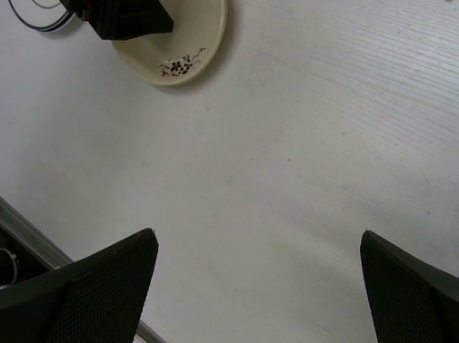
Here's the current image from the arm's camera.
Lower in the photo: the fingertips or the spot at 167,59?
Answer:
The fingertips.
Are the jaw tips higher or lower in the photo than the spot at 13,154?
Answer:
Lower.
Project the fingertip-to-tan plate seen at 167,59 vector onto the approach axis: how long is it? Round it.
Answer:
Approximately 30cm.
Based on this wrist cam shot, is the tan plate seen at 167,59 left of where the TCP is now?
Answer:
yep
